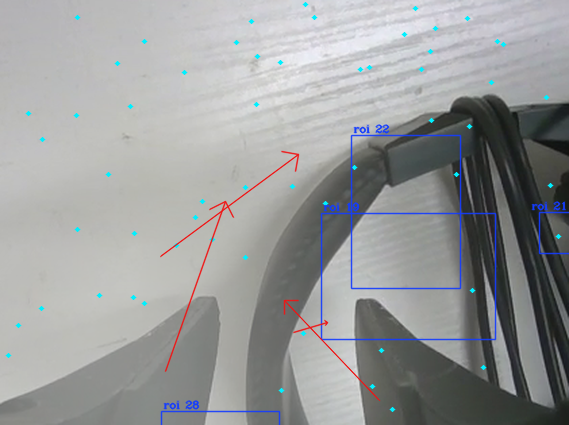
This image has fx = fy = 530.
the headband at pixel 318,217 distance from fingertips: 3 cm
